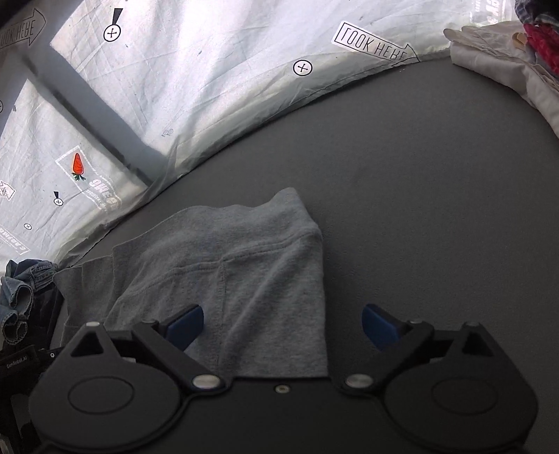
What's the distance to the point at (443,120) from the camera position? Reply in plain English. Looking through the camera, the point at (443,120) is about 8.7in away.
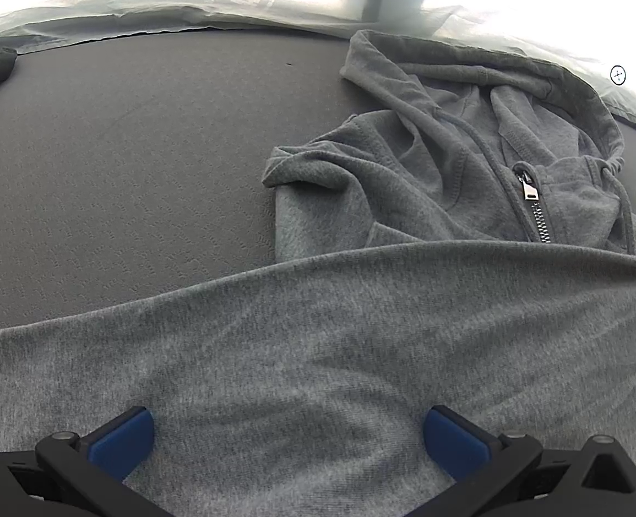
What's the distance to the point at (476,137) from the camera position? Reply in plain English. Looking through the camera, the point at (476,137) is about 8.6in away.
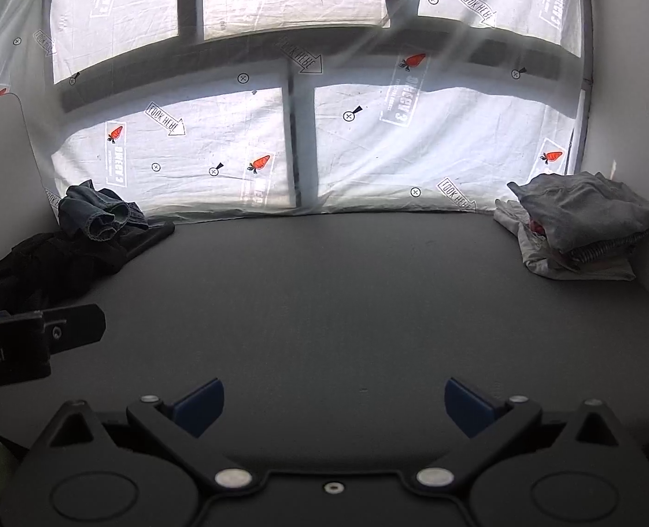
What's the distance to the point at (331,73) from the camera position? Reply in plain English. Looking through the camera, the point at (331,73) is about 30.2in away.
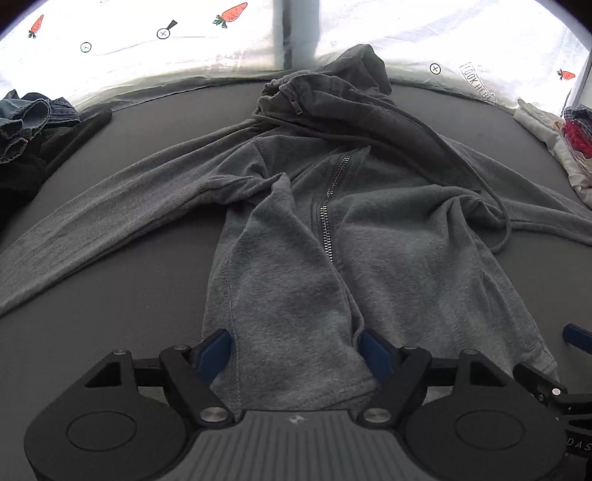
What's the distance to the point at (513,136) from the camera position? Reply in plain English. Looking through the camera, the point at (513,136) is about 18.1in away.
